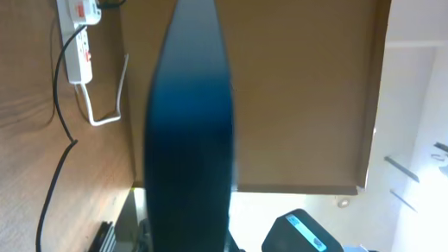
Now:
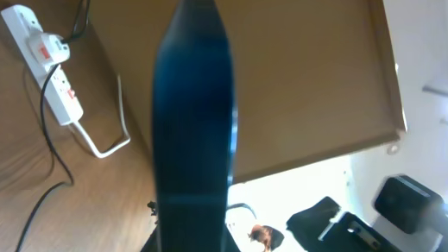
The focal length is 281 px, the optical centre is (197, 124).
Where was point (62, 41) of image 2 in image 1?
[98, 6]
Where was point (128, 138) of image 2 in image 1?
[118, 115]
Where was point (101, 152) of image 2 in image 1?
[95, 120]
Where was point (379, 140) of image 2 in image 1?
[339, 191]
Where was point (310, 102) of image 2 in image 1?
[292, 137]
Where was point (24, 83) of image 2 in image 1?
[51, 32]
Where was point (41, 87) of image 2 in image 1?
[64, 41]
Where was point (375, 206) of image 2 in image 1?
moved
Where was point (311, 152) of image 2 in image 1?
[278, 182]
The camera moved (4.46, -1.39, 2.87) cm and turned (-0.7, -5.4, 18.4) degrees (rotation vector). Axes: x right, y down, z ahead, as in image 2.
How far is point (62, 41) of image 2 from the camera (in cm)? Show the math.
Same point in image 1: (98, 6)
Lens distortion: small
Without the rotation = (98, 6) rotated by (0.7, 5.4, -18.4) degrees = (95, 38)
Parallax in x = 95 - 62 = 33 px
Pixels from centre = 95 - 197 = -102 px
Depth = (focal length · move right - pixels from centre · move ahead) / parallax = (281 · 4.46 - (-102) · 2.87) / 33 = (1253.26 - (-292.74)) / 33 = 1546 / 33 = 46.8 cm
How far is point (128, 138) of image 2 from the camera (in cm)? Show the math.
Same point in image 1: (118, 115)
Lens distortion: small
Without the rotation = (118, 115) rotated by (0.7, 5.4, -18.4) degrees = (146, 133)
Parallax in x = 146 - 128 = 18 px
Pixels from centre = 146 - 197 = -51 px
Depth = (focal length · move right - pixels from centre · move ahead) / parallax = (281 · 4.46 - (-51) · 2.87) / 18 = (1253.26 - (-146.37)) / 18 = 1399.63 / 18 = 77.8 cm
